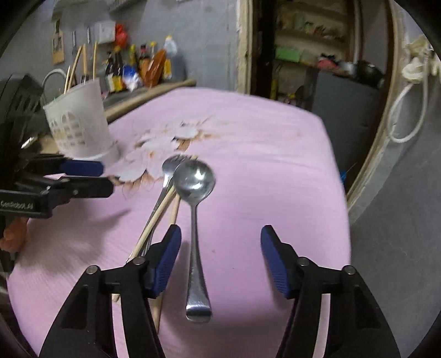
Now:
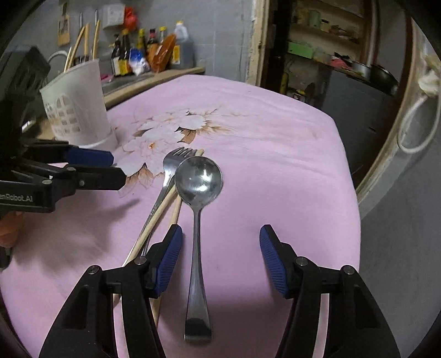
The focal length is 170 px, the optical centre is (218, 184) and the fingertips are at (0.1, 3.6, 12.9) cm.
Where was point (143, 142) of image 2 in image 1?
[143, 152]
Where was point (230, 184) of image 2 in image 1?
[222, 182]
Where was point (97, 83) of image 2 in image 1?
[98, 100]
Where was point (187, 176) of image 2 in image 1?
[184, 177]
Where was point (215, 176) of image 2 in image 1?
[208, 175]
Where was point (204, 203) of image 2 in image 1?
[199, 198]
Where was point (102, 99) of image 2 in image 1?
[104, 115]
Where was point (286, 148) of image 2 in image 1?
[274, 148]
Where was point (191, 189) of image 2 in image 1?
[187, 187]
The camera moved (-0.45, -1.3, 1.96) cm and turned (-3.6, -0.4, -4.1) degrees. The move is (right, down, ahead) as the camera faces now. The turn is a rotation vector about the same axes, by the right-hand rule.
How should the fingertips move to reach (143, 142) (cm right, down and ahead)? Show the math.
In image 1: (143, 152)
Lens distortion: small
Without the rotation = (143, 152) rotated by (3.6, 0.4, 4.1) degrees = (146, 136)
Disparity in y = 136 - 142 = -6 px, too small to triangulate
Estimated depth ~ 20.3 cm
Right of the camera ~ -9.8 cm
Down from the camera ~ -5.4 cm
From the fingertips = (right, down, depth) - fingertips = (-9.8, -5.4, 20.3) - (0.1, 3.6, 12.9) = (-9.9, -9.0, 7.4) cm
Between the fingers? no
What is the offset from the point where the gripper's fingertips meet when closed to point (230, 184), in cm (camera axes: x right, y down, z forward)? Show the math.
In image 1: (222, 182)
Lens distortion: small
Without the rotation = (222, 182) rotated by (3.6, 0.4, 4.1) degrees = (224, 172)
Disparity in y = 172 - 184 = -12 px
Pixels from centre = 172 - 184 = -12 px
Depth = (focal length * move down - pixels from centre * move ahead) / disparity = (170 * (-1.3) - (-12) * 1.96) / (-12) = (-221 - (-23.52)) / (-12) = -197.48 / (-12) = 16.5 cm
Right of the camera = (x - centre x) * depth / focal length = (230 - 218) * 16.5 / 170 = 1.2 cm
Down from the camera = (y - centre y) * depth / focal length = (184 - 184) * 16.5 / 170 = 0.0 cm
From the fingertips = (right, down, depth) - fingertips = (1.2, 0.0, 16.5) - (0.1, 3.6, 12.9) = (1.1, -3.6, 3.6) cm
Between the fingers? no
